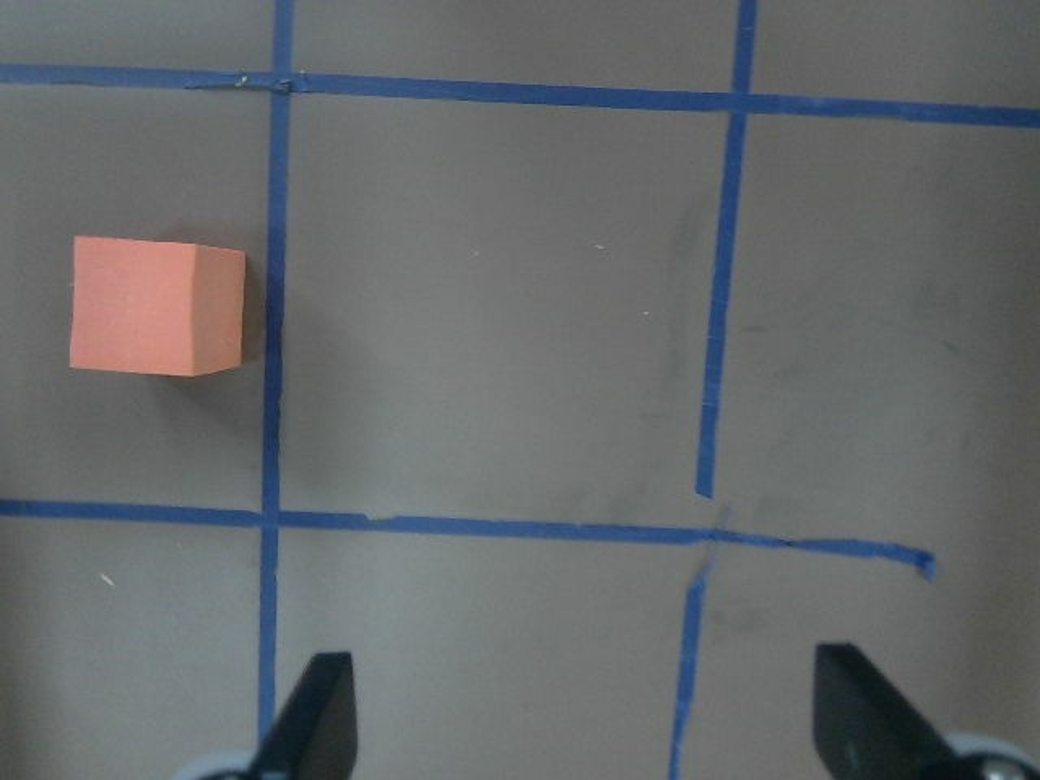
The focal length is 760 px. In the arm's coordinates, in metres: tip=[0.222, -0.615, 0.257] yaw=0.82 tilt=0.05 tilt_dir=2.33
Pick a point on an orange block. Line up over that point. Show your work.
Orange block: pixel (156, 304)
Going straight down, the gripper lands at: (547, 468)
Offset right in the picture: about -0.181 m
Offset up in the picture: about 0.092 m
Picture right, in the arm's axes = (cos(yaw), sin(yaw)) = (cos(0.82), sin(0.82)) = (0.682, 0.731)
Picture up, in the arm's axes = (-sin(yaw), cos(yaw)) = (-0.731, 0.682)
Move = offset right * picture right + offset up * picture up = -0.181 * (0.682, 0.731) + 0.092 * (-0.731, 0.682) = (-0.191, -0.070) m
Target = tip + move = (0.222, -0.615) + (-0.191, -0.070) = (0.031, -0.685) m
Distance to move = sqrt((-0.191)^2 + (-0.070)^2) = 0.203 m
Lined up to begin with (within 0.02 m)? 0.203 >= 0.02, so no
